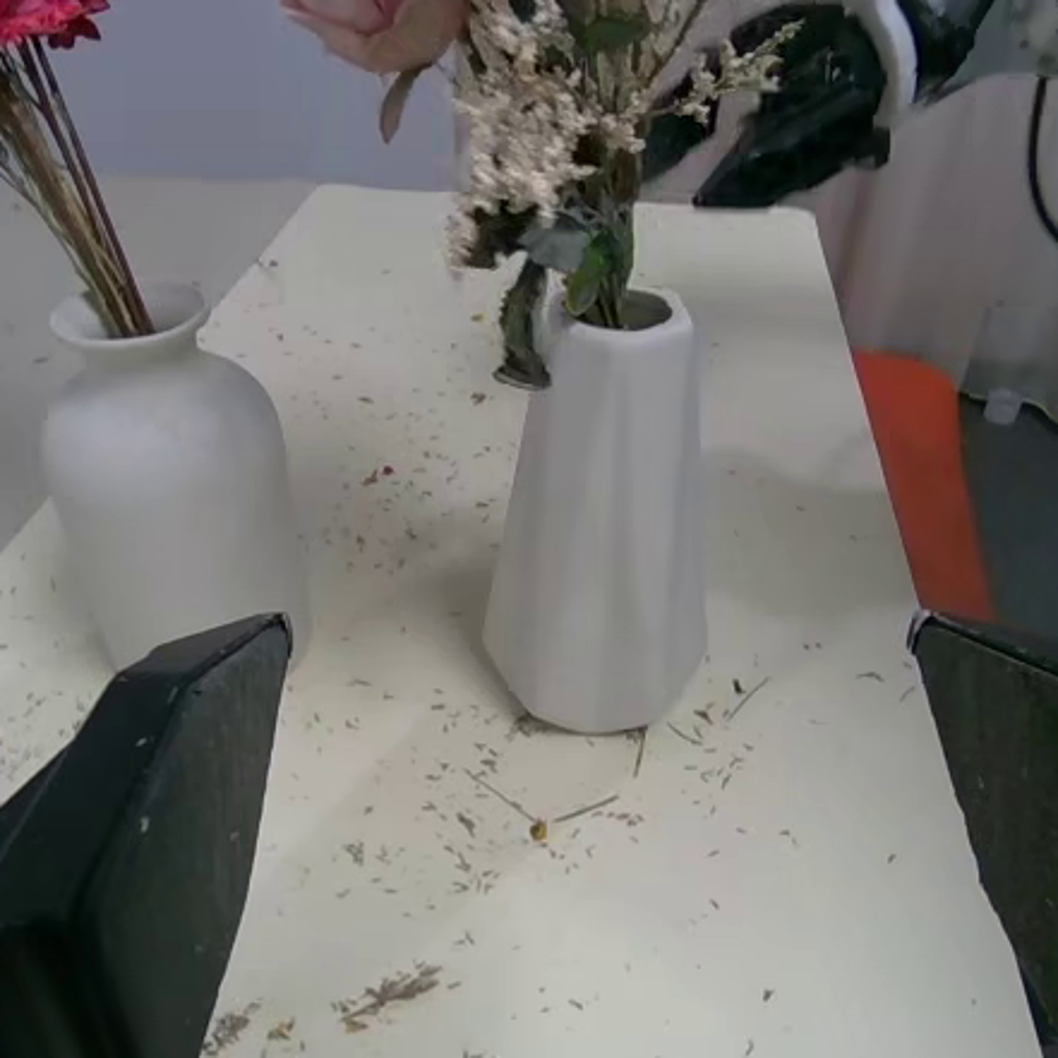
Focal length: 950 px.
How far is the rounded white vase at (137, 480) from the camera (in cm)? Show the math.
True size ≈ 7.0 cm
Opposite edges: (49, 495), (283, 456)
Size in pixels = √((283 − 49)² + (495 − 456)²) = 237 px
Distance = focal length × true size ÷ size in pixels = 950 × 7.0 ÷ 237 = 28.1 cm
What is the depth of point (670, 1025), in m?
0.25
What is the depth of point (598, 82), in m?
0.22
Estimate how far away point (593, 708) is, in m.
0.31
